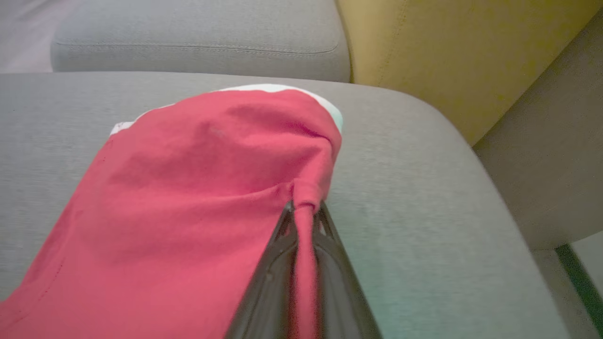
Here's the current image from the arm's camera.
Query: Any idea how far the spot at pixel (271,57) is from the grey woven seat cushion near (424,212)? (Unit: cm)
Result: Around 36.5 centimetres.
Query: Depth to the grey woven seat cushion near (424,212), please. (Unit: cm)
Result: Around 18.7 centimetres.
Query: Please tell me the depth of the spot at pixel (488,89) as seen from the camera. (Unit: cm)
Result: Around 38.5 centimetres.
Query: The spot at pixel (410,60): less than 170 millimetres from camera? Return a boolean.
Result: False
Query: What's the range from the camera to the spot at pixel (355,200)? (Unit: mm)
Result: Around 187 millimetres.
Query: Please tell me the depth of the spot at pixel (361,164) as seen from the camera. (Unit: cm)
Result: Around 21.2 centimetres.
